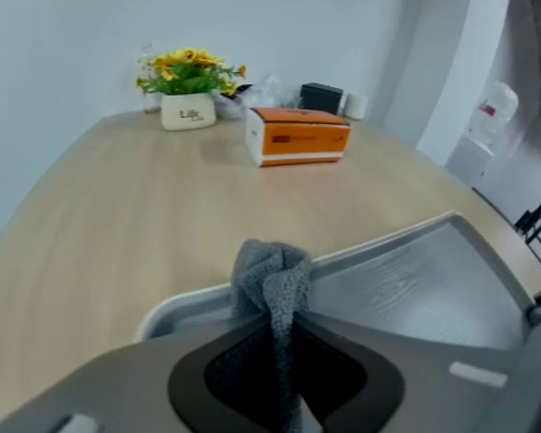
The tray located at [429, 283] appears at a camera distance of 14.1 centimeters.
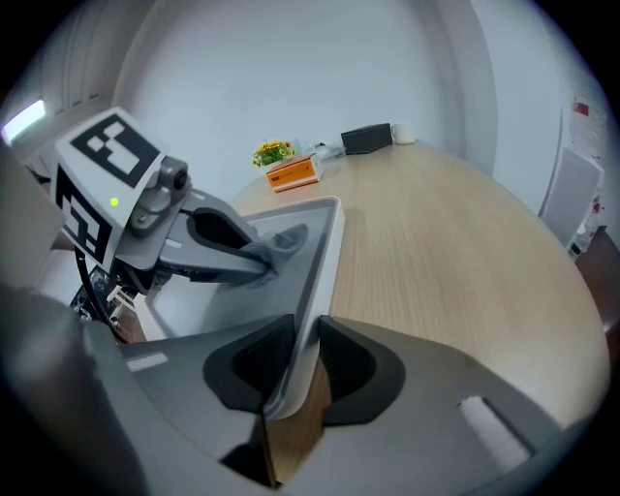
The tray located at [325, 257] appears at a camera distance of 13.3 centimeters.
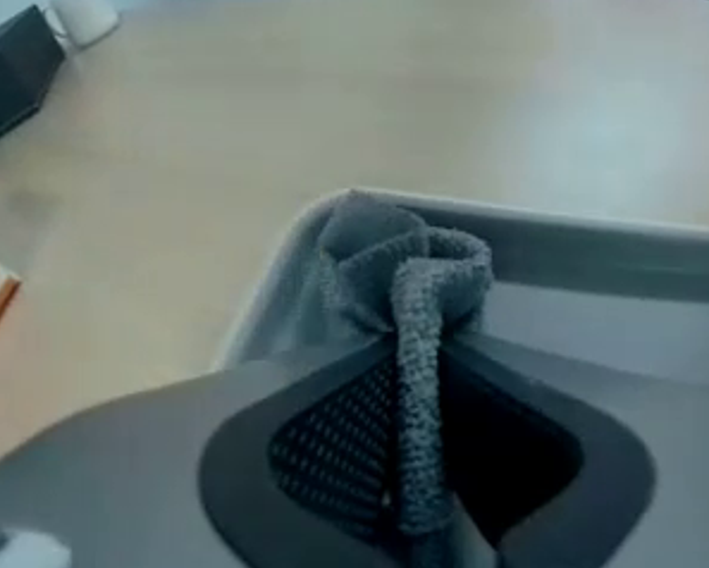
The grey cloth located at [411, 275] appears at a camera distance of 11.4 centimeters.
